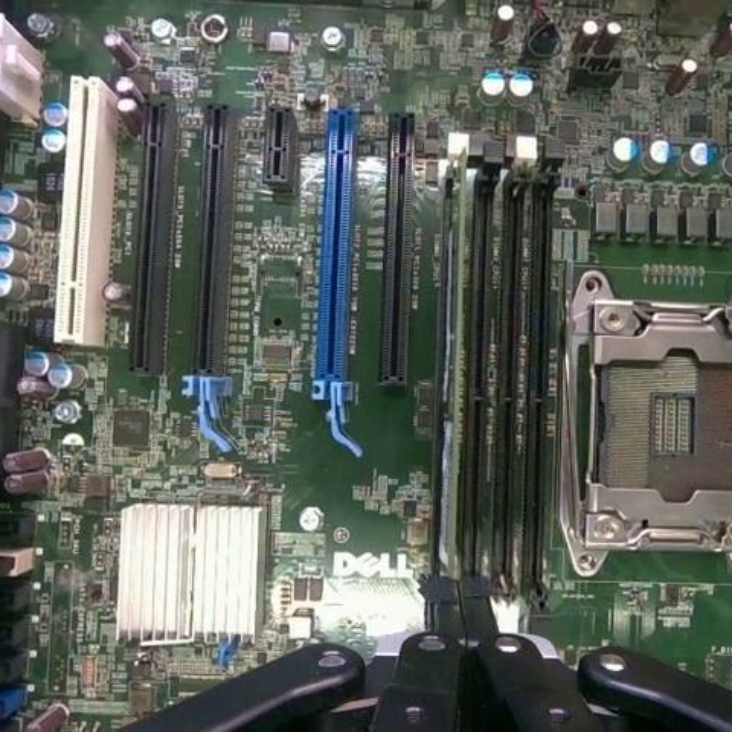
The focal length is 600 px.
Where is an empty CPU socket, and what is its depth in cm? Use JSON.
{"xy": [682, 412], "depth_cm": 20.5}
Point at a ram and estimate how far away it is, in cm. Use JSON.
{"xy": [455, 349], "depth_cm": 20.4}
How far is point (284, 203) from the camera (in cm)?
20.7
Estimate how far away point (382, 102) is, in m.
0.210
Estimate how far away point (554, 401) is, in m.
0.205
